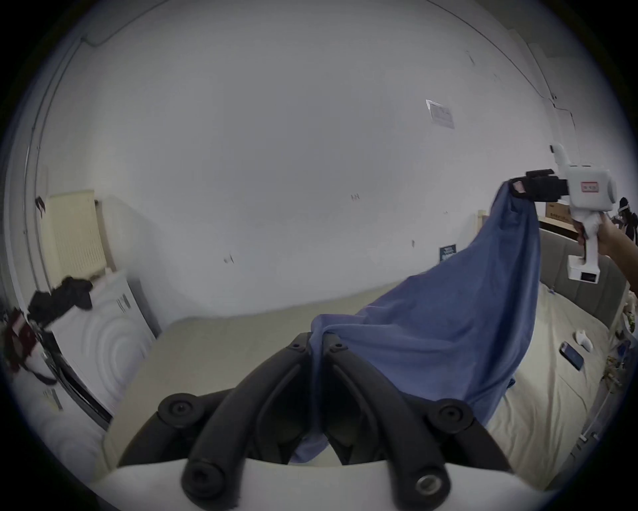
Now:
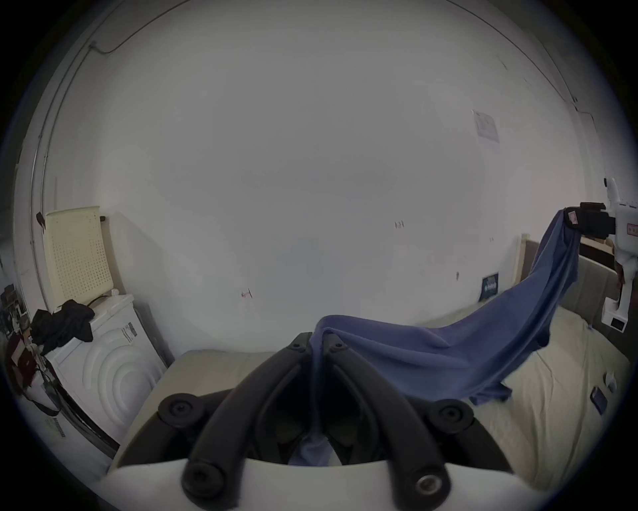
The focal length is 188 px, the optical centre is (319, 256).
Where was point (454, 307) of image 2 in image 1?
[412, 272]
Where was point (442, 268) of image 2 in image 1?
[397, 236]
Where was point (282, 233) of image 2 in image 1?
[258, 205]
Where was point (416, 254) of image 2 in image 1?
[371, 223]
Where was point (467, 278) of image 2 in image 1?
[423, 246]
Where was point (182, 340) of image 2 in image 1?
[169, 310]
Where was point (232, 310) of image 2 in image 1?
[215, 275]
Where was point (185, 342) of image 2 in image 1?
[172, 312]
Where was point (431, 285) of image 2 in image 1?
[388, 251]
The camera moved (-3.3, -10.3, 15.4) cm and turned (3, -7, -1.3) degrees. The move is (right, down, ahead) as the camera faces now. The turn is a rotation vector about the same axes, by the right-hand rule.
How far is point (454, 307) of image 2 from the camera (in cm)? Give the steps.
In image 1: (412, 272)
Lens distortion: too large to triangulate
Depth: about 81.2 cm
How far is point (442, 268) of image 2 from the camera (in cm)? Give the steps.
In image 1: (397, 236)
Lens distortion: too large to triangulate
Depth: about 75.2 cm
